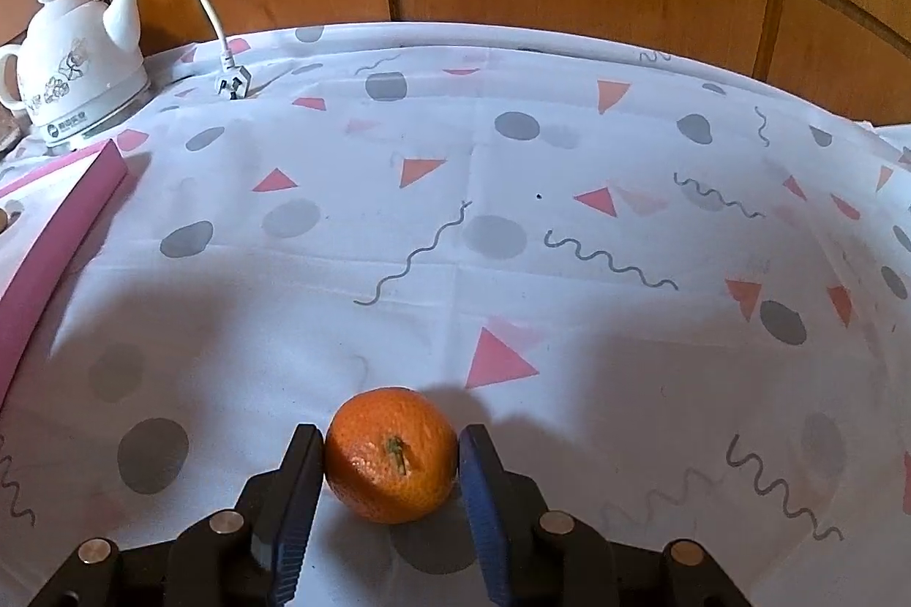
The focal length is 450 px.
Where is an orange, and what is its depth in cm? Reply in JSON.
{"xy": [389, 454], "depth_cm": 11.0}
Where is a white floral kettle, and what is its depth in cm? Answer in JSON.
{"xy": [80, 61], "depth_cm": 32.0}
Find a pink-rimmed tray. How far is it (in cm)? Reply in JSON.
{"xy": [43, 230], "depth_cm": 19.9}
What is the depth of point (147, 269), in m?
0.210
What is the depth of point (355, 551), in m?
0.120
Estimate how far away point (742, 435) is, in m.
0.128
